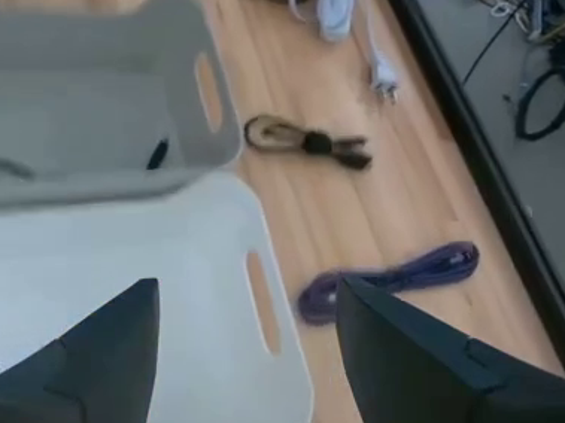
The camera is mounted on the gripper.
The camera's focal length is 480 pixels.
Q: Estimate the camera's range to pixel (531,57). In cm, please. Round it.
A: ~237 cm.
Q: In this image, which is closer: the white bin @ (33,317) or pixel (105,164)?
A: The white bin @ (33,317).
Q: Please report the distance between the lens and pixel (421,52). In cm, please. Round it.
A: ~51 cm.
